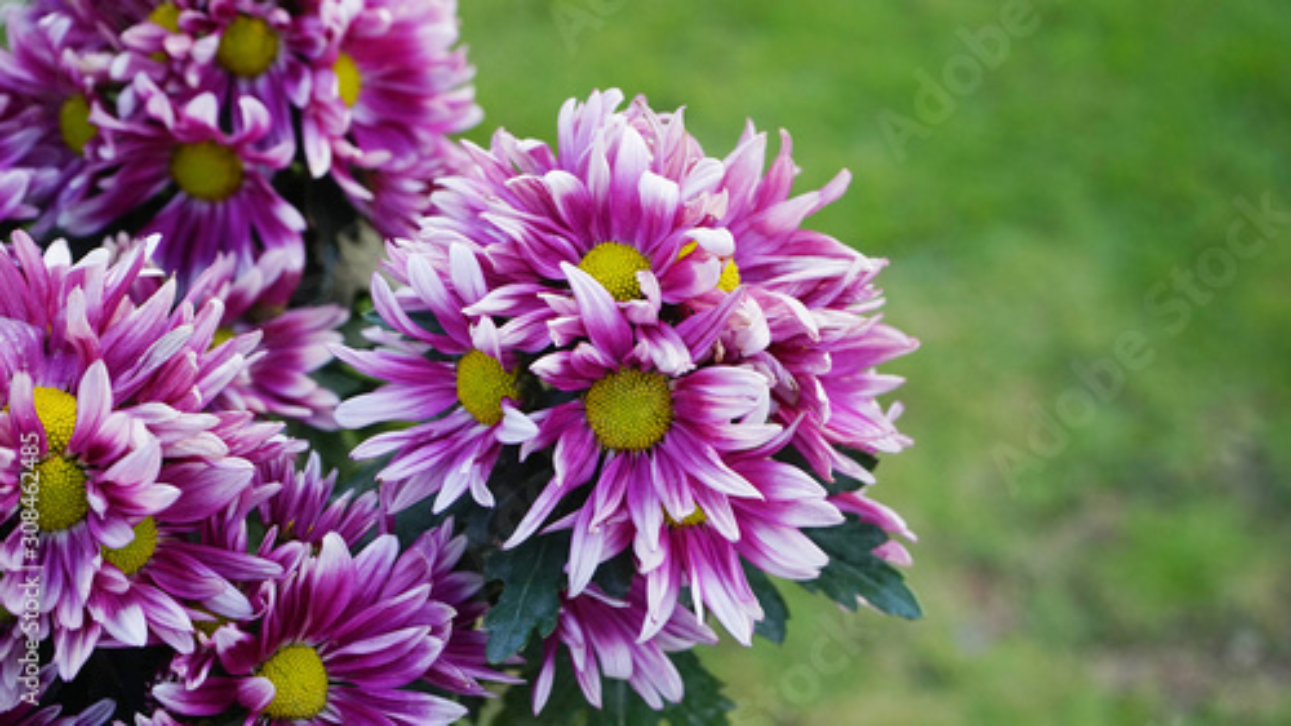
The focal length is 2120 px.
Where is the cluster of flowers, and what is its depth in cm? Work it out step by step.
Location: (633, 370)
Edges: (468, 143), (788, 577)
Span in the image = √((788 - 468)² + (577 - 143)²) = 539 px
Actual span ≈ 11.4 cm
Distance from the camera = focal length × actual span / span in the image = 2120 × 11.4 / 539 = 44.8 cm
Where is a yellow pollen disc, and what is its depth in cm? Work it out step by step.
Location: (628, 409)
Edges: (587, 422), (670, 396)
Span in the image = √((670 - 587)² + (422 - 396)²) = 87 px
Actual span ≈ 1.8 cm
Distance from the camera = focal length × actual span / span in the image = 2120 × 1.8 / 87 = 43.9 cm
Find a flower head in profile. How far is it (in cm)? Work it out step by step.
Location: (334, 644)
Edges: (166, 706), (445, 605)
Span in the image = √((445 - 166)² + (706 - 605)²) = 297 px
Actual span ≈ 6.2 cm
Distance from the camera = focal length × actual span / span in the image = 2120 × 6.2 / 297 = 44.3 cm
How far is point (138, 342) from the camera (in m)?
0.435
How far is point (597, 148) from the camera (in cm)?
44.6
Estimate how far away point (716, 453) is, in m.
0.438
